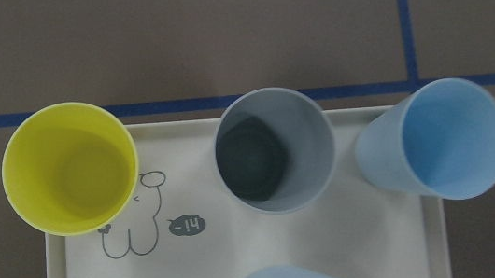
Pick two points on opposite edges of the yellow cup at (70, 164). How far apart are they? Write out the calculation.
Actual size ≈ 7.6 cm
Edge pixels: (70, 103), (70, 234)
Apparent size = 234 - 103 = 131 px
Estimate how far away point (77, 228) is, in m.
0.259
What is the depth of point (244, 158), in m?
0.340
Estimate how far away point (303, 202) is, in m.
0.260
